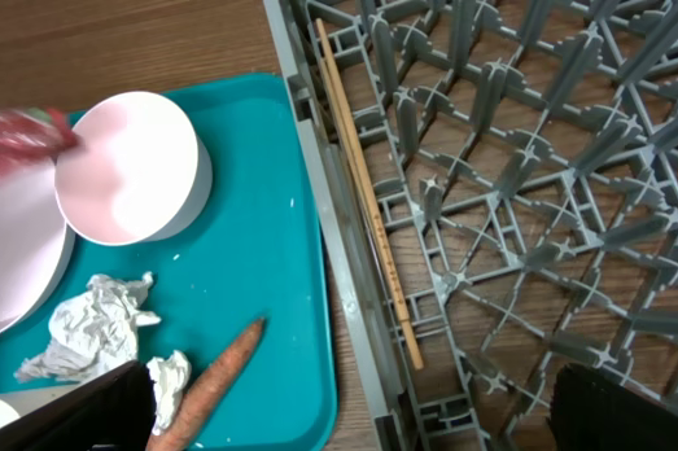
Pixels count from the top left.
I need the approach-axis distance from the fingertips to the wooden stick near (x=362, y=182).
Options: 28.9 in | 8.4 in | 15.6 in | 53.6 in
8.4 in
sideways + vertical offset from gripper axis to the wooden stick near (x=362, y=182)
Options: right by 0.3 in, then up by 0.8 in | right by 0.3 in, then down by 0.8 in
right by 0.3 in, then down by 0.8 in
